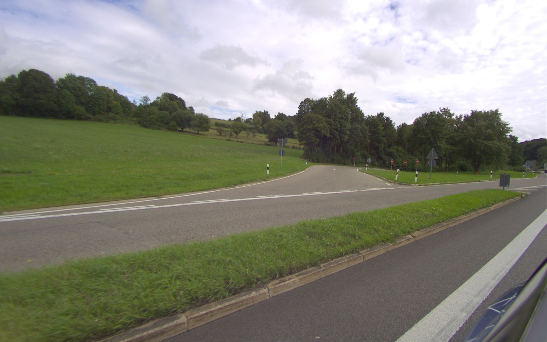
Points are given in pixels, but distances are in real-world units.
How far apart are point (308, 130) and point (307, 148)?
18.6 ft

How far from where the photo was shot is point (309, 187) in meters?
16.8

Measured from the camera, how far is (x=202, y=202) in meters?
10.3

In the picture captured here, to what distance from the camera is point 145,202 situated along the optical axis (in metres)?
10.1

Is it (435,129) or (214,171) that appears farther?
(435,129)

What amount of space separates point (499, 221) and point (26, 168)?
21674mm

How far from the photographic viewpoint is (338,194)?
14.1 m

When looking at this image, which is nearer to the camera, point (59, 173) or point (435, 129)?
point (59, 173)

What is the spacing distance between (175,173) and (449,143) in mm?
72962

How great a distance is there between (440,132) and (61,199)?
7318 cm

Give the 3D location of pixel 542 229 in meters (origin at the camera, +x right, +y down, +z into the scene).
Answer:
(6.72, 1.47, 6.97)

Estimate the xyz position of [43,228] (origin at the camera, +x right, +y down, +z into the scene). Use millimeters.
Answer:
(-4949, 1274, 6181)

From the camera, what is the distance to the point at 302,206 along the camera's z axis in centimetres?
987

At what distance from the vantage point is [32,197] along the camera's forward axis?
31.7ft

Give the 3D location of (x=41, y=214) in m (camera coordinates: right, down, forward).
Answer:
(-6.30, 1.23, 7.79)

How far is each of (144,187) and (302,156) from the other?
5246cm

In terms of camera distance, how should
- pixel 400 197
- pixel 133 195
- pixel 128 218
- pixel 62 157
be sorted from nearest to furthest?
pixel 128 218
pixel 133 195
pixel 400 197
pixel 62 157

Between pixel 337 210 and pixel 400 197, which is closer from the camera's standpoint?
pixel 337 210

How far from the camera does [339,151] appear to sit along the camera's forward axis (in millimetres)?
74230

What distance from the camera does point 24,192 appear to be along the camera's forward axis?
33.8 feet

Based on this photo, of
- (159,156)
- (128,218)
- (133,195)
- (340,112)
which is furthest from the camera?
(340,112)

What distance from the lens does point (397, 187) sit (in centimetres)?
1954

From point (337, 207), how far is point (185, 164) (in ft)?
56.5
